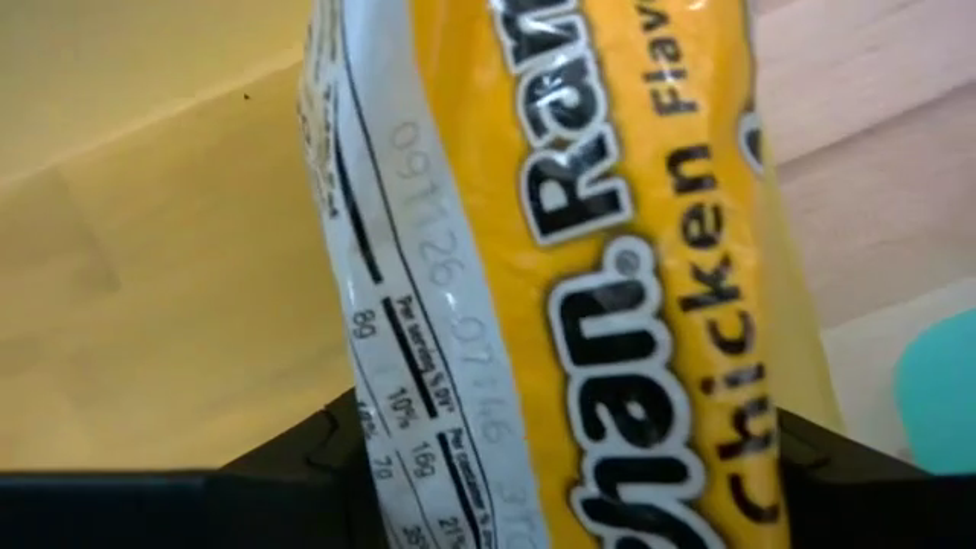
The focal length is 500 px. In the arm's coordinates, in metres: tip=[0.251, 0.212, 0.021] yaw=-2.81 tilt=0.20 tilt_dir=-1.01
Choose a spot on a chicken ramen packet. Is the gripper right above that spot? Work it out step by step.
Chicken ramen packet: pixel (587, 275)
Where the gripper would land: (538, 365)
Gap right in the picture ≈ 0.002 m
Gap up in the picture ≈ 0.028 m
Picture right, in the arm's axes = (cos(yaw), sin(yaw)) = (cos(-2.81), sin(-2.81)) = (-0.946, -0.326)
Picture up, in the arm's axes = (-sin(yaw), cos(yaw)) = (0.326, -0.946)
Move = gap right * picture right + gap up * picture up = 0.002 * (-0.946, -0.326) + 0.028 * (0.326, -0.946) = (0.007, -0.027) m
Target = tip + move = (0.251, 0.212) + (0.007, -0.027) = (0.258, 0.185) m
Distance to move = sqrt(0.007^2 + (-0.027)^2) = 0.028 m
Lined up (within 0.02 m)? 0.028 >= 0.02, so no
